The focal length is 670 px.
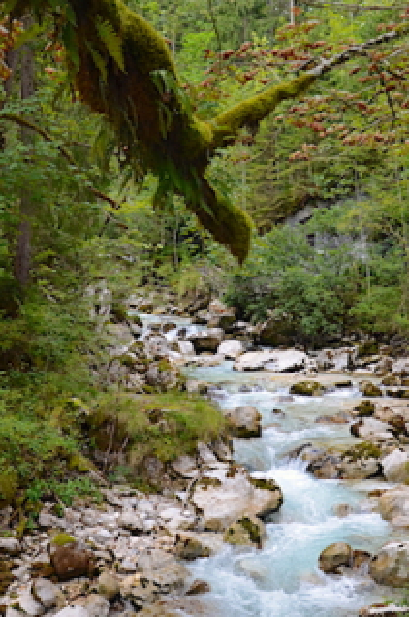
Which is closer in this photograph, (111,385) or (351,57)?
(351,57)

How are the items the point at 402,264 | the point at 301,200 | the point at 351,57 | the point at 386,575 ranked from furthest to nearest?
the point at 301,200, the point at 402,264, the point at 386,575, the point at 351,57

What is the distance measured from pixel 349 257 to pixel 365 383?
24.7 ft

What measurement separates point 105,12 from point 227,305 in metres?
20.8

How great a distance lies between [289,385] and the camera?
16.0 meters

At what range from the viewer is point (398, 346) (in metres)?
19.4

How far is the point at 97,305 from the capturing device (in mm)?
11422

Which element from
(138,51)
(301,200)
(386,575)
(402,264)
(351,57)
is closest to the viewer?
(138,51)

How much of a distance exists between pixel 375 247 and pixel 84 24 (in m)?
19.7

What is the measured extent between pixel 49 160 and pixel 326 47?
5.18 metres

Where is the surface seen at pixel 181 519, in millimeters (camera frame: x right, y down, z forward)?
(-282, 2612, 8421)

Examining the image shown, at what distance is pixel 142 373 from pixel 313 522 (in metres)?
4.95

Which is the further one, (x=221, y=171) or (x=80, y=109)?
(x=80, y=109)

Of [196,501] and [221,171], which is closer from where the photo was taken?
[221,171]

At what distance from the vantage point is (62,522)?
761cm

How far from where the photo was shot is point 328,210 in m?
21.6

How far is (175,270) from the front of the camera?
24.2 meters

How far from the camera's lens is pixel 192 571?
733 centimetres

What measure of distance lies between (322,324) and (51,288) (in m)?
12.1

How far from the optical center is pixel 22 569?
6.65 meters

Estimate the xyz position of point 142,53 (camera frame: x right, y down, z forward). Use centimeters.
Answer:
(-30, -125, 323)

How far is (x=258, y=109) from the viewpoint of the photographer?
3859 mm

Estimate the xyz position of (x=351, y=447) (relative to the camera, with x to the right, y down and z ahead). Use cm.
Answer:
(245, 230, 1108)
